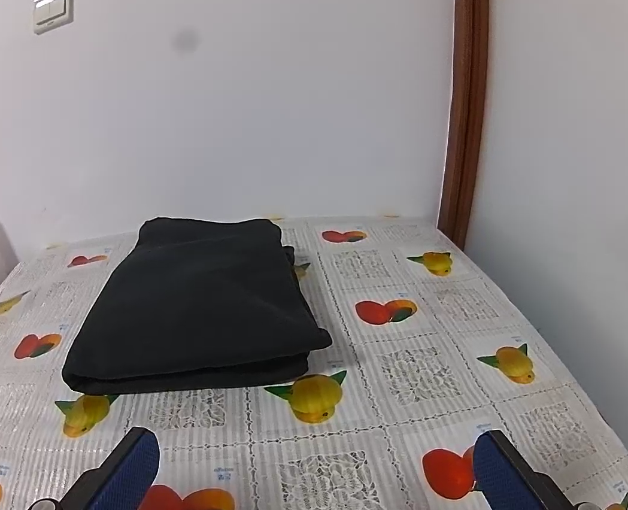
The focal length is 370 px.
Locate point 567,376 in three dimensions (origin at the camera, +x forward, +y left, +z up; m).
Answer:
(0.355, -0.313, -0.133)

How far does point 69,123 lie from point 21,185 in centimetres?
17.8

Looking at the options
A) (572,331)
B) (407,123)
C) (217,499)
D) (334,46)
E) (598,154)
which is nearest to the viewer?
(217,499)

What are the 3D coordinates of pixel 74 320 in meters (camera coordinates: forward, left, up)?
(0.431, 0.335, -0.077)

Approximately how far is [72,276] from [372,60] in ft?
2.181

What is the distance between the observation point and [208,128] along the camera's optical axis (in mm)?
644

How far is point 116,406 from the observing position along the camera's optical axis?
312 millimetres

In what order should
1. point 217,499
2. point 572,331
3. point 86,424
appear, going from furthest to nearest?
point 572,331 → point 86,424 → point 217,499

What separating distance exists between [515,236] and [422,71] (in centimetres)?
36.5

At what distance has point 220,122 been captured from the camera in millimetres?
643

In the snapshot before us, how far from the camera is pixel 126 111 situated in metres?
0.595

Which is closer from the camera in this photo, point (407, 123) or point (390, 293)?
point (390, 293)

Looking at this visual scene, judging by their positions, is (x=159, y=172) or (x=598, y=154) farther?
(x=159, y=172)

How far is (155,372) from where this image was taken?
315 millimetres

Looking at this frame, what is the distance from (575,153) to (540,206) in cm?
11.8

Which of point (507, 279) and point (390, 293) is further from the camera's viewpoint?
point (507, 279)

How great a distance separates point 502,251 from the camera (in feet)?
2.085

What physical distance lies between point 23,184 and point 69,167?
12.6 cm

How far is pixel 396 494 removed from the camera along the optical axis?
0.241 metres

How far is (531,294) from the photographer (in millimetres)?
554

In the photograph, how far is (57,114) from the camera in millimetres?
561

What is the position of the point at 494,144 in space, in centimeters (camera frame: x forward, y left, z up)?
(62.8, -34.0, 22.5)

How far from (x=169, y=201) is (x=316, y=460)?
57.7 centimetres
